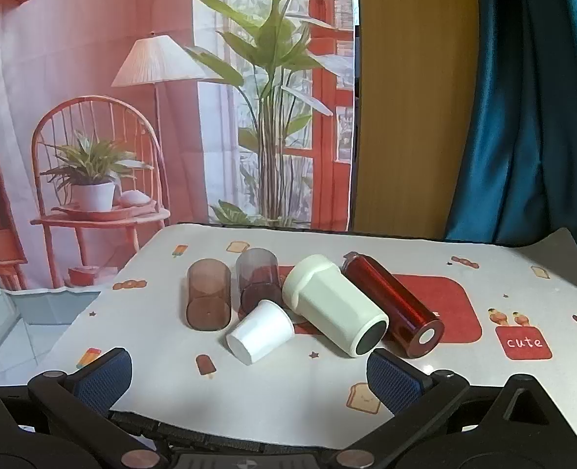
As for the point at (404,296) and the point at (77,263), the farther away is the point at (77,263).
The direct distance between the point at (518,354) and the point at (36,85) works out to 1.21 metres.
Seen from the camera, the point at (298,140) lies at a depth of 0.92 metres.
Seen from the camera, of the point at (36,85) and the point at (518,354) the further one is the point at (36,85).
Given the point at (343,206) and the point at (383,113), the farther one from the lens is the point at (343,206).
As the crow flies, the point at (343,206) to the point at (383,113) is 0.29 metres.
